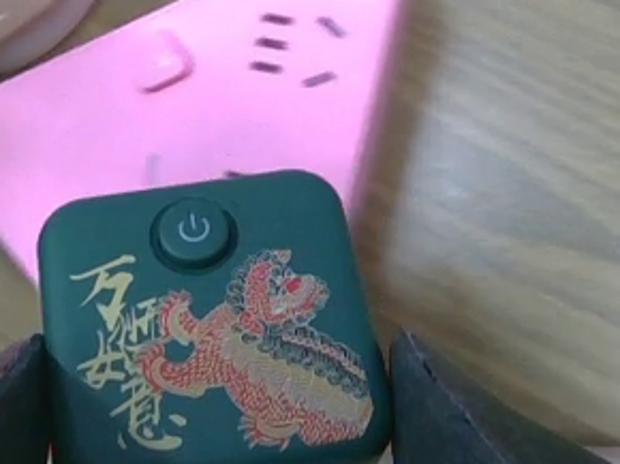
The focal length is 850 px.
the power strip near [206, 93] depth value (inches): 9
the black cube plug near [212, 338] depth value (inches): 5
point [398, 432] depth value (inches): 5
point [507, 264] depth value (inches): 9
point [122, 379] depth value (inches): 5
